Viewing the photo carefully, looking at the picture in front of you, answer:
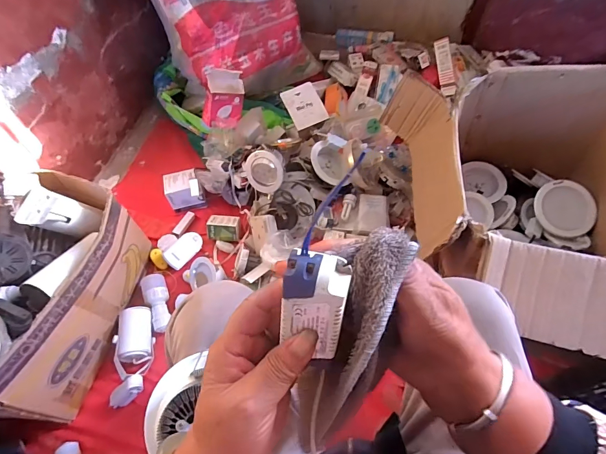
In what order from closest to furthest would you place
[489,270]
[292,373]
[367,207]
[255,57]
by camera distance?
[292,373] < [489,270] < [367,207] < [255,57]

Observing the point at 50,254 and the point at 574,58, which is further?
the point at 574,58

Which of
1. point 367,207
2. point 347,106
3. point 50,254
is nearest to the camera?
point 50,254

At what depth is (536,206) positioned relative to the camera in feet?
3.002

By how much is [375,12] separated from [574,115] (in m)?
0.916

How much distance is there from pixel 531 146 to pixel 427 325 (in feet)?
3.204

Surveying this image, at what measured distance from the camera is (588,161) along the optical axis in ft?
3.102

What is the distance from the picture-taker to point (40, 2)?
848mm

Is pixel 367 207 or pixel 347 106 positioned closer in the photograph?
pixel 367 207

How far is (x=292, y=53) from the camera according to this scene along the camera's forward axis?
3.872ft

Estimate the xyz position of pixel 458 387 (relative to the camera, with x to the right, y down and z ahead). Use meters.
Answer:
(0.099, 0.103, 0.232)

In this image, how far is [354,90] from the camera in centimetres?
123.4

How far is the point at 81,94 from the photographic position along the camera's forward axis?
3.306 ft

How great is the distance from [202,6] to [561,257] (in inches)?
41.19

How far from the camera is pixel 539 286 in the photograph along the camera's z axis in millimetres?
576

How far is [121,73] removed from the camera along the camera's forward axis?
1159 mm

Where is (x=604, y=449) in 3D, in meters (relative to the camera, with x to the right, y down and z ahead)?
(0.193, 0.143, 0.233)

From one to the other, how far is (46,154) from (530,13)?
1537 mm

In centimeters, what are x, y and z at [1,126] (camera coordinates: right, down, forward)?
(-68.5, -22.9, 81.2)

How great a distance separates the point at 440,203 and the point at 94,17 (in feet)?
3.449

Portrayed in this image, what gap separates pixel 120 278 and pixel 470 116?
93.3 cm

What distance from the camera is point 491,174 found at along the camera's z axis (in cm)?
102.2

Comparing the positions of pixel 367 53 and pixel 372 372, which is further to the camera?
pixel 367 53
